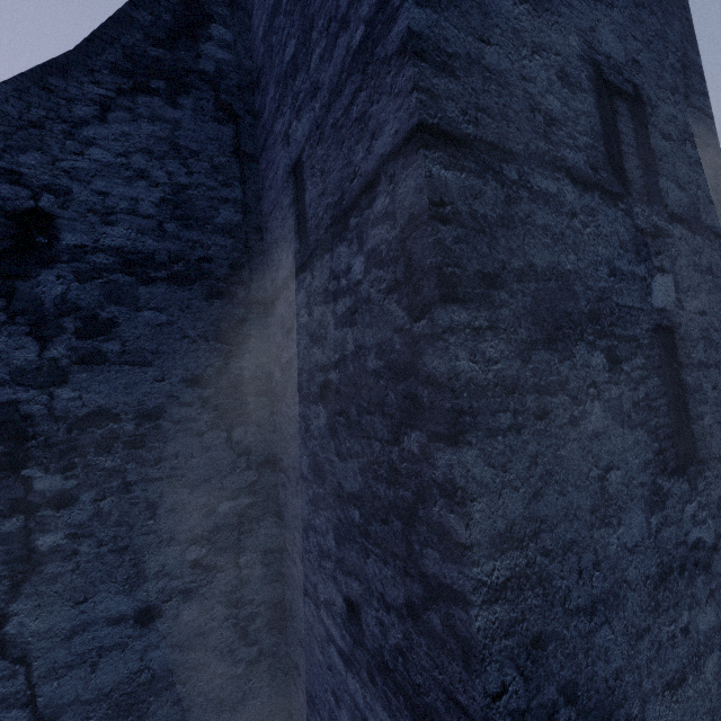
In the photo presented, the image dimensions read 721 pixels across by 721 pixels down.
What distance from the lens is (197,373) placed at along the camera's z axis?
3260 mm

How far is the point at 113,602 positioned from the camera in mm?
2758

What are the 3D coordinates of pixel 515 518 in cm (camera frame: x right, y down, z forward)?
(60, 61, 139)

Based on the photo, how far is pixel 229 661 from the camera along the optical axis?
304 cm

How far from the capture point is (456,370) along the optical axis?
136cm

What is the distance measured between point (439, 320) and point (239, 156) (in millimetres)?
3454

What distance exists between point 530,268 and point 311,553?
2399 mm

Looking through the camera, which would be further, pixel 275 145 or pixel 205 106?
pixel 205 106

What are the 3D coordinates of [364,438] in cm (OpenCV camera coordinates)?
(2, 41, 191)

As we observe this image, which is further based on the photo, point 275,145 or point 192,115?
point 192,115

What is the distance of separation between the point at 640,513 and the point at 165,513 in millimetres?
3283

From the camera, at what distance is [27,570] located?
8.39 ft

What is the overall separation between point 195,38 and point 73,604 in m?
5.20

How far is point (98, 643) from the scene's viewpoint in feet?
8.81

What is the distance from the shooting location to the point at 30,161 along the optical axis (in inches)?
114

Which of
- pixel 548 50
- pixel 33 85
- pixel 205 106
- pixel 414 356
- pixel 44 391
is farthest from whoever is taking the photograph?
pixel 205 106

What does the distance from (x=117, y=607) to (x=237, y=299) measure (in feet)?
8.82

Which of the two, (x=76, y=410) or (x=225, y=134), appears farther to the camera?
(x=225, y=134)

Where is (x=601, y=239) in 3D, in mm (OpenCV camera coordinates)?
(1319, -664, 1978)

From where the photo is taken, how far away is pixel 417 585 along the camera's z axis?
152 cm

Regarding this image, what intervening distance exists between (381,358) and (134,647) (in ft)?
10.0

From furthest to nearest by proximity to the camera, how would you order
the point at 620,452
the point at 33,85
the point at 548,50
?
the point at 33,85 → the point at 548,50 → the point at 620,452

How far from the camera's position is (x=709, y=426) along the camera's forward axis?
2275 mm
